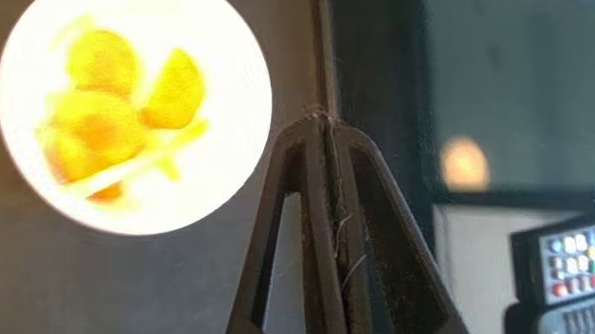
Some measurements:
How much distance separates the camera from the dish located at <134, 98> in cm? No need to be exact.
32 cm
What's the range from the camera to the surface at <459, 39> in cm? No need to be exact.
43 cm
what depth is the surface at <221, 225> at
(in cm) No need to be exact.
35 cm
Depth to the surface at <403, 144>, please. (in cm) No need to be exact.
41 cm
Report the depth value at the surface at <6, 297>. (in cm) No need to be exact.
30 cm
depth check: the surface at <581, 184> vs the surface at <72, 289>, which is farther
The surface at <581, 184>
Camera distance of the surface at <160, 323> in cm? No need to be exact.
34 cm
